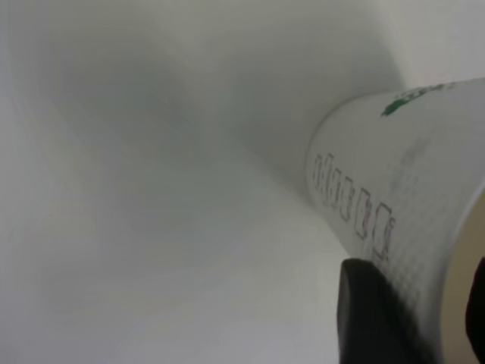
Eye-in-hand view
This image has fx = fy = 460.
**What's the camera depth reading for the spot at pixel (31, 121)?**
Somewhere near 19.0 cm.

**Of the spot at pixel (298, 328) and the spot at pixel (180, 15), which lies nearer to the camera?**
The spot at pixel (180, 15), it seems.

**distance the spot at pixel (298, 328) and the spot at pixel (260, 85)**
It's about 12.0 cm.

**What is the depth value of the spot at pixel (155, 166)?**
20.3 cm from the camera.

